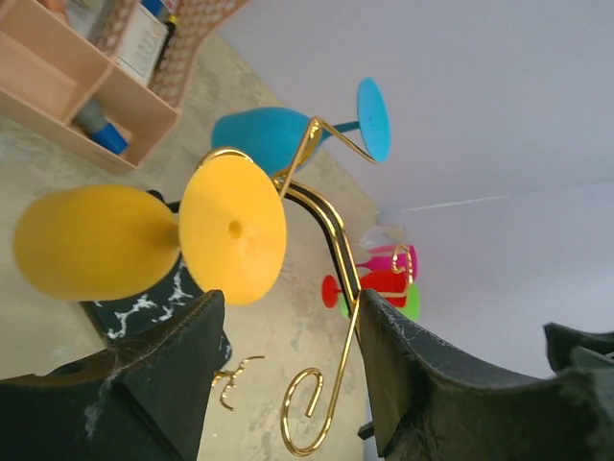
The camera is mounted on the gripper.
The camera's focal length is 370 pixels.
Depth reading at the spot at [402, 299]? No need to be exact. The range from the camera to the spot at [402, 299] is 31 inches.
closest to cam between the spot at [533, 160] and the spot at [112, 106]? Between the spot at [533, 160] and the spot at [112, 106], the one closer to the camera is the spot at [112, 106].
which of the spot at [251, 219] and the spot at [186, 271] does the camera see from farther away Of the spot at [251, 219] and the spot at [186, 271], the one sitting further away is the spot at [186, 271].
Which is the closer of the two, the spot at [539, 223] or the spot at [202, 81]? Comparing the spot at [539, 223] with the spot at [202, 81], the nearer to the camera is the spot at [202, 81].
